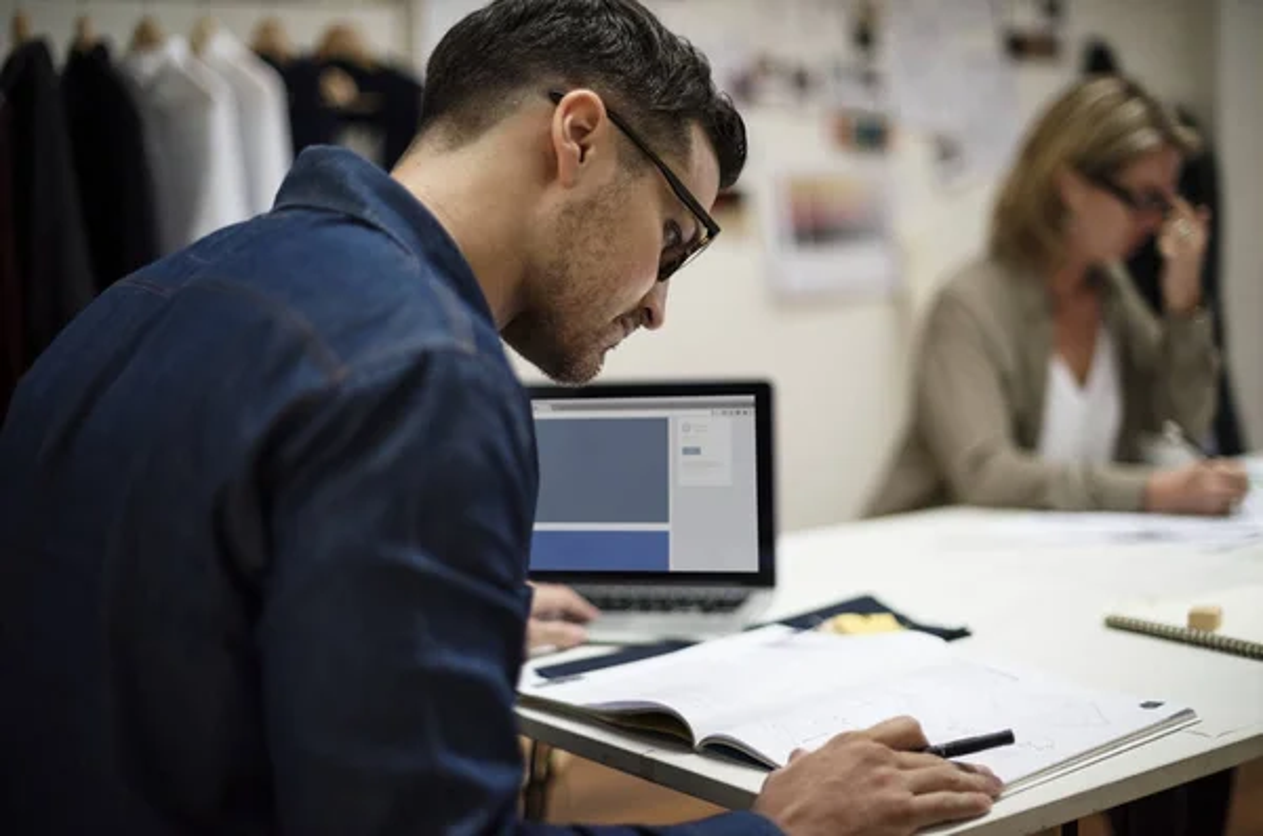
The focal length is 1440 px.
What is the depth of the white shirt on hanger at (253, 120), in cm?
263.1
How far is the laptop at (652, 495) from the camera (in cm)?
168.0
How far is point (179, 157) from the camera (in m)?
2.574
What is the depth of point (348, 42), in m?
2.826
